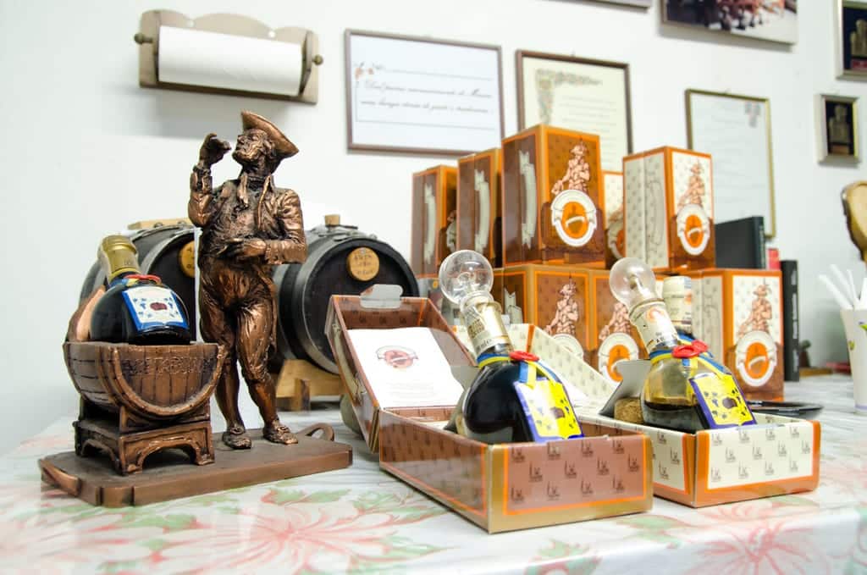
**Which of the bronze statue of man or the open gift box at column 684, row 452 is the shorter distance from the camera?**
the open gift box

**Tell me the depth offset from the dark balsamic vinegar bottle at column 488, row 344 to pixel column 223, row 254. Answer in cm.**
12.3 centimetres

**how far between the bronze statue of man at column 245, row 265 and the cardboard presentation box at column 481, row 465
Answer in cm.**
30.1 centimetres

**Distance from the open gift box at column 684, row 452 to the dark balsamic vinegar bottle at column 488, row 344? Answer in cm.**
14.7 centimetres

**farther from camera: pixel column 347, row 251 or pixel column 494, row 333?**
pixel column 347, row 251

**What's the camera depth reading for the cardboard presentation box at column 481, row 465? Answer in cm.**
56.2 centimetres

